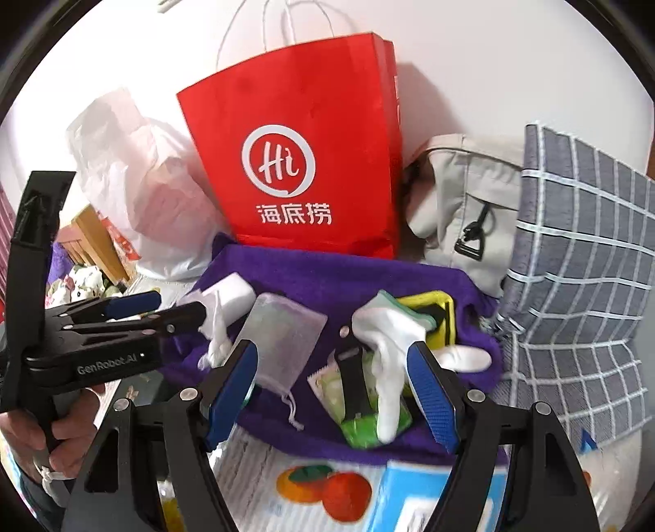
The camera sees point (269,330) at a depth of 270 mm.
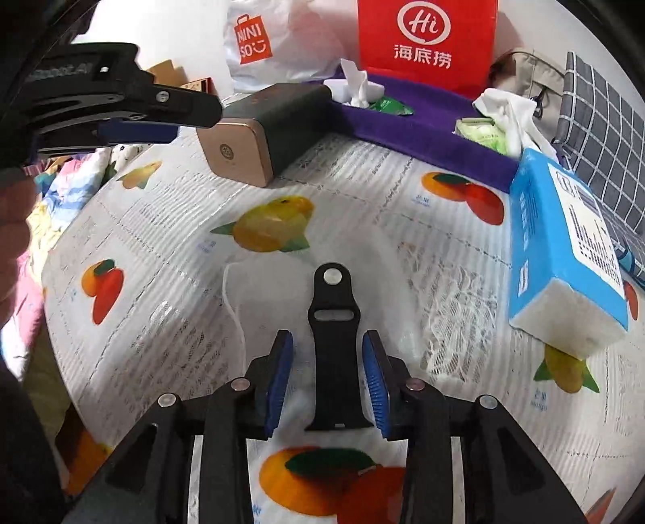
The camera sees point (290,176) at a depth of 210 mm.
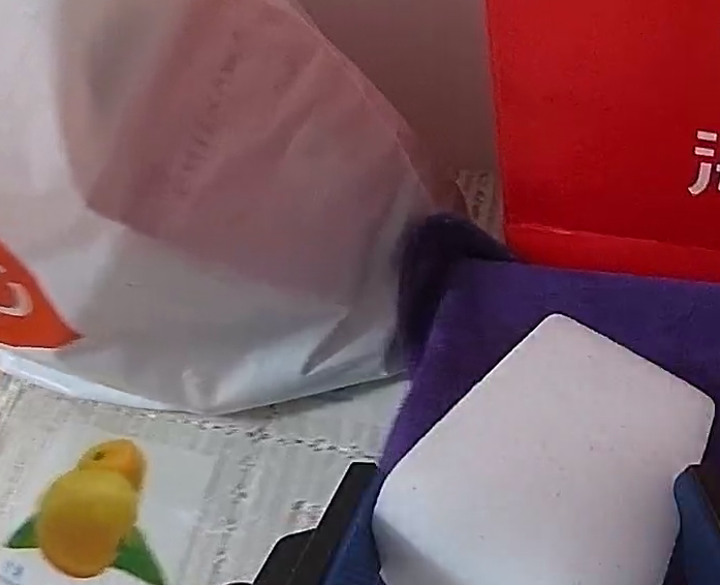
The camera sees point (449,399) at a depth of 209 mm.
